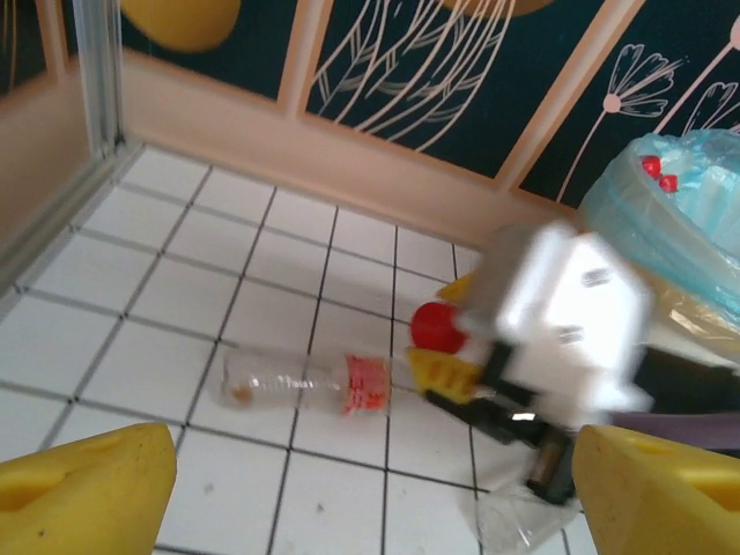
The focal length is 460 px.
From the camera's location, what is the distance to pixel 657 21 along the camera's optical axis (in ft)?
1.809

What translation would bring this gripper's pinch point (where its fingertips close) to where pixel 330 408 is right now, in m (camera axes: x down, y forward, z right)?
(0.102, 0.390, -0.041)

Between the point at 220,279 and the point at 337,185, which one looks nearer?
the point at 220,279

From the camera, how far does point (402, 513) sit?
43.4cm

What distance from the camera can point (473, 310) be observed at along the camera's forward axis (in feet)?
0.486

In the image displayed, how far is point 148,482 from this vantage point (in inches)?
3.31

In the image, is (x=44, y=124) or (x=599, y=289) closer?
(x=599, y=289)

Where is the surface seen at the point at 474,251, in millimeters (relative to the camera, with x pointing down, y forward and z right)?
(-48, 765, 179)

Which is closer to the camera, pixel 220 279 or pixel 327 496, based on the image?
pixel 327 496

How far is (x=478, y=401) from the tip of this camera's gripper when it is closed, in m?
0.117

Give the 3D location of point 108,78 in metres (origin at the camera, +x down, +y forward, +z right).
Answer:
(-0.280, 0.628, -0.360)

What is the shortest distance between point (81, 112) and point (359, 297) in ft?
1.517

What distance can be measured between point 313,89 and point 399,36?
0.450 ft

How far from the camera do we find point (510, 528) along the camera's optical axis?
457 millimetres

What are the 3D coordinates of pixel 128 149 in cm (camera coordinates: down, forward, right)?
(-19.2, 66.9, -35.2)

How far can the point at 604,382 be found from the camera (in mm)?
147

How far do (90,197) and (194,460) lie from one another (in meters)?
0.371

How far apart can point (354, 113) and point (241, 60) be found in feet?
0.556

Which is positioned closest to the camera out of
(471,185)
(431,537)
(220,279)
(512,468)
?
(431,537)

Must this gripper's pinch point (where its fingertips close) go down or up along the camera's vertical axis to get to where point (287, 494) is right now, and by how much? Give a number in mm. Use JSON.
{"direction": "down", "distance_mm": 160}

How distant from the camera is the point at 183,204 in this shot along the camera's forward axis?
616 mm

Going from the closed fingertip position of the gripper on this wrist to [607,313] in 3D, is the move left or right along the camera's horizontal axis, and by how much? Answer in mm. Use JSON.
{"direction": "right", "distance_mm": 76}

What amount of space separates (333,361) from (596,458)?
45.1cm

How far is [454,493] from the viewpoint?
46.5 cm

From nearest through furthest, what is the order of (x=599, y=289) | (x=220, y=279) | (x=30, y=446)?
(x=599, y=289)
(x=30, y=446)
(x=220, y=279)

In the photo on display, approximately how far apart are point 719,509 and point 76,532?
89 millimetres

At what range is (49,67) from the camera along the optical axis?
535 mm
